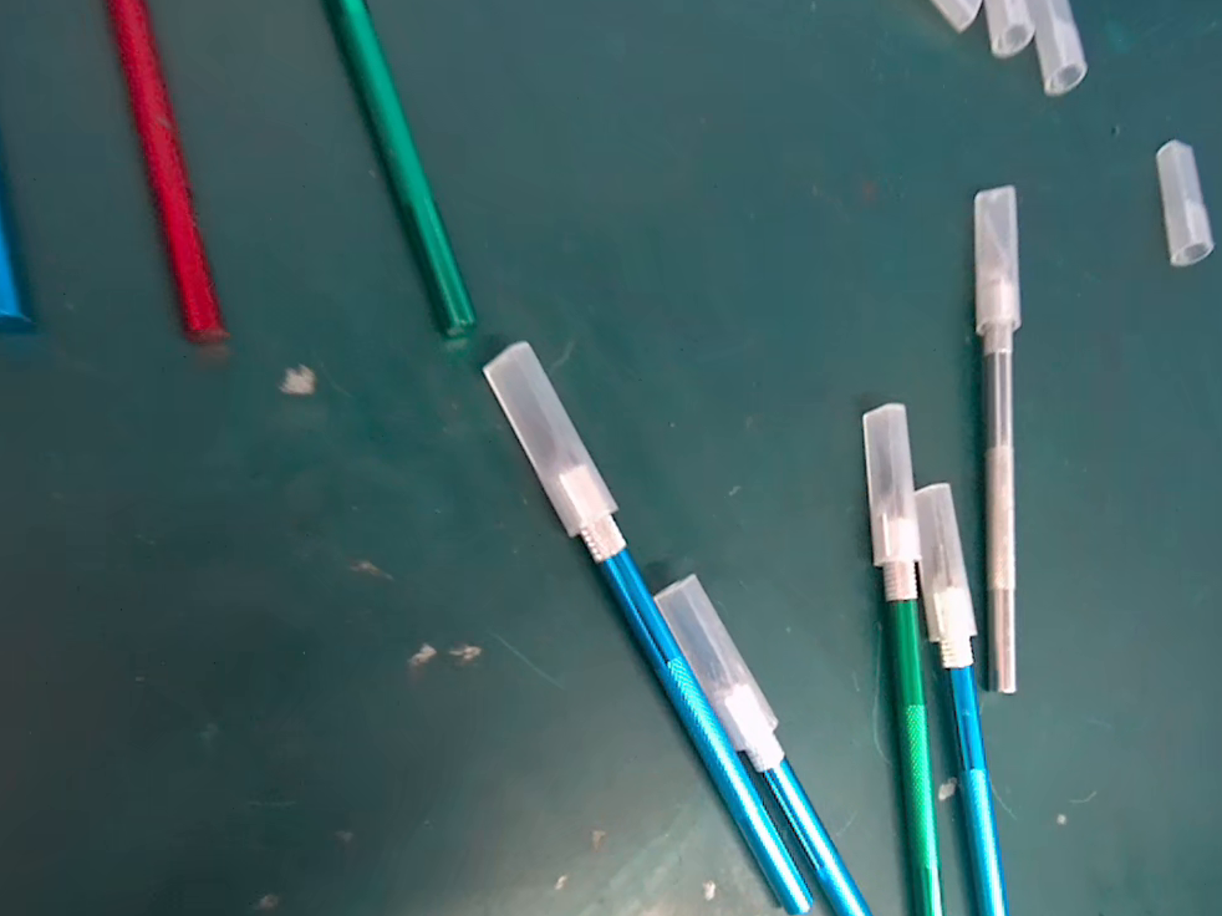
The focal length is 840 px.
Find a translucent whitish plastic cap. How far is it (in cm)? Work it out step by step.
Pixel: (723, 673)
Opposite edges: (672, 584), (774, 766)
Size in pixels = √((774 − 672)² + (766 − 584)²) = 209 px
Real size ≈ 4.7 cm
Distance from the camera = focal length × real size ÷ size in pixels = 840 × 4.7 ÷ 209 = 18.9 cm
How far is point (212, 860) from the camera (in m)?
0.15
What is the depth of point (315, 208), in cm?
17.4
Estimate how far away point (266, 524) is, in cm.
16.4
